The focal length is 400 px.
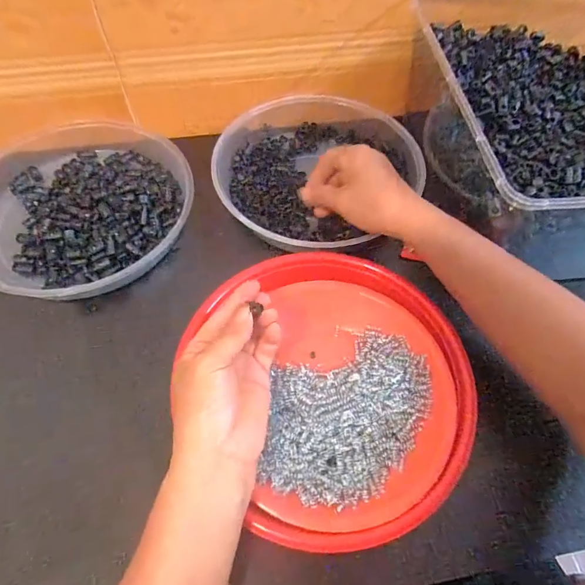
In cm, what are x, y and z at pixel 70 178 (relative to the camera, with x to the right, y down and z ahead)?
(-25.4, -13.0, 46.2)

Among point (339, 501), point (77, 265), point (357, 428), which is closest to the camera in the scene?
point (339, 501)

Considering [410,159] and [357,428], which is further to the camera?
[410,159]

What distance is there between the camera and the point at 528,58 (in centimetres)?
45.0

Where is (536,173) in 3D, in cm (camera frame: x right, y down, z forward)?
(21.4, -10.5, 35.6)

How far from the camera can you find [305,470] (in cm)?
30.0

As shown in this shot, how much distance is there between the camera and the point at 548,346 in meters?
0.309

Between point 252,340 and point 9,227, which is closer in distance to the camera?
point 252,340

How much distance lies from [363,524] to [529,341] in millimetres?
187

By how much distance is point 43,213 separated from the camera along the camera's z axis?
429 mm

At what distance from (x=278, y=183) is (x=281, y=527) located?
346mm

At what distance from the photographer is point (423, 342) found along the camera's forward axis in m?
0.351

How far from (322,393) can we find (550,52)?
46.6 cm

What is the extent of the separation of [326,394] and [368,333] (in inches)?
2.83

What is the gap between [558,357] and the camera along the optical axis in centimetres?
30.4

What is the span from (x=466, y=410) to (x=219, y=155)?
0.352 metres

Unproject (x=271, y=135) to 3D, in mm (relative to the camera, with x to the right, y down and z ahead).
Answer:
(-27, -196, 505)

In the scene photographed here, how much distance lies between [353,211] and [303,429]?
18.3 cm

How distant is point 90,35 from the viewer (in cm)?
71.4

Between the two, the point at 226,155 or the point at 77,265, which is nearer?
the point at 77,265

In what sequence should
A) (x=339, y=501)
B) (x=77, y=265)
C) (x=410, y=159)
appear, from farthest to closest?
(x=410, y=159) > (x=77, y=265) > (x=339, y=501)

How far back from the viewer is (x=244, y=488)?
24.7 cm

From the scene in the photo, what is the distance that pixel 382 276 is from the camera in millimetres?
381
